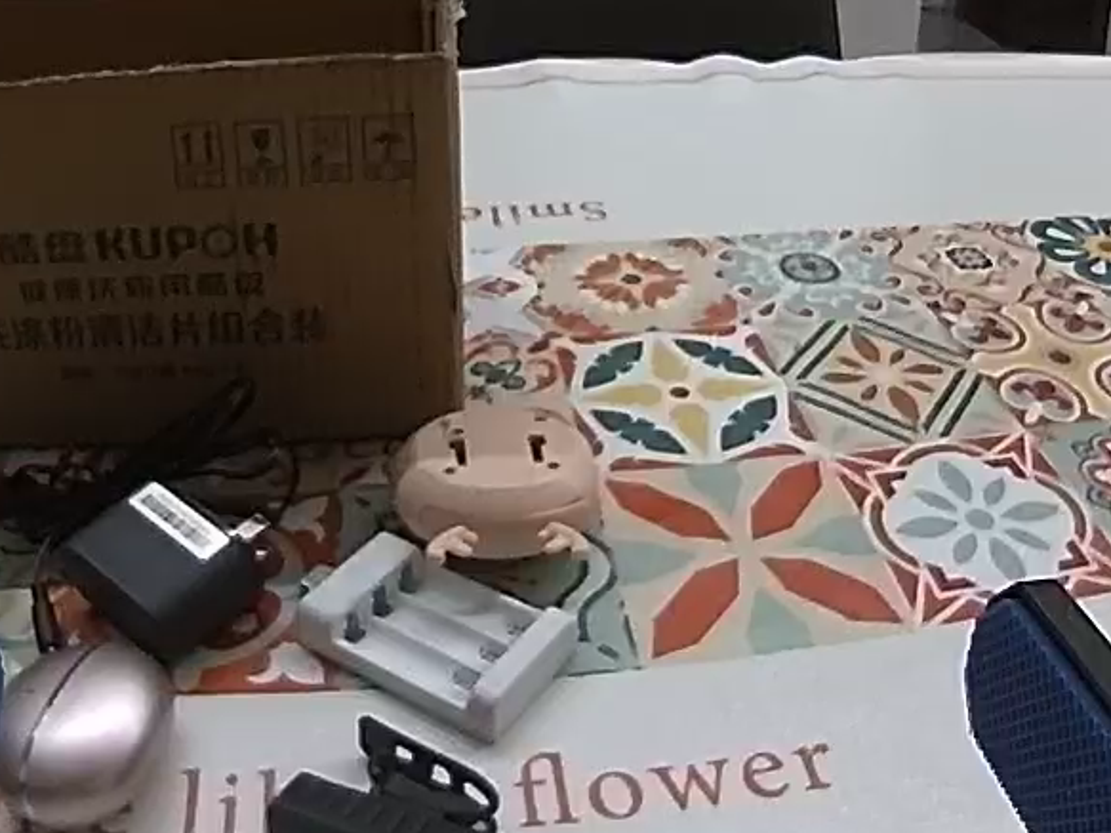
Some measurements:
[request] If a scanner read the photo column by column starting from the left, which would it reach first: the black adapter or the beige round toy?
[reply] The black adapter
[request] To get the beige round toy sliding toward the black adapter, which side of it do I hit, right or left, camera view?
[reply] Right
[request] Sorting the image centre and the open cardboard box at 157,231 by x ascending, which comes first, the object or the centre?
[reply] The object
